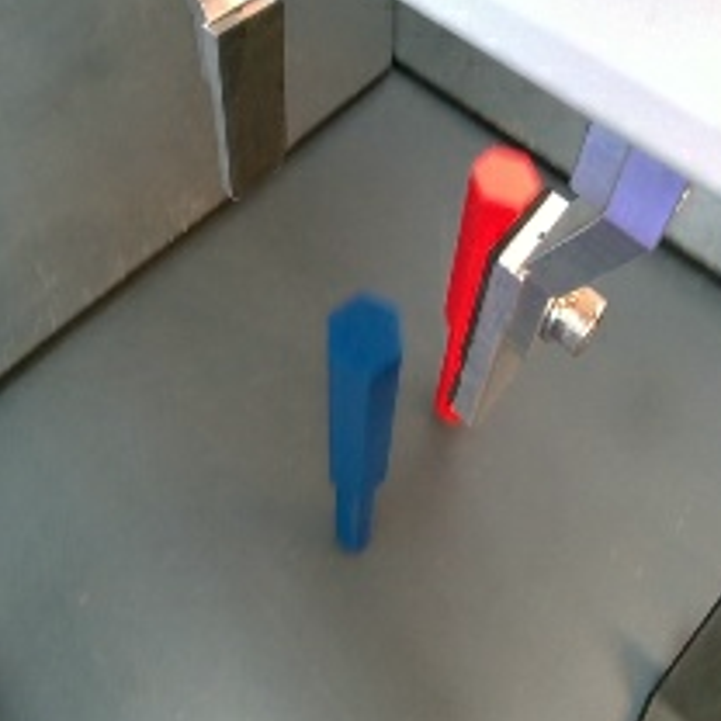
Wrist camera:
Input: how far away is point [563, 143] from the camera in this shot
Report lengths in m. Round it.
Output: 0.33
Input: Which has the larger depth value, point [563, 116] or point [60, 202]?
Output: point [563, 116]
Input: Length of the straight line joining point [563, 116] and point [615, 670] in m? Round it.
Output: 0.23
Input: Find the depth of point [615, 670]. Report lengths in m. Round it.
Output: 0.21
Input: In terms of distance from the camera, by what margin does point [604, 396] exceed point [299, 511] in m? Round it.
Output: 0.04
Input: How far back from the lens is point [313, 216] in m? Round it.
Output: 0.32
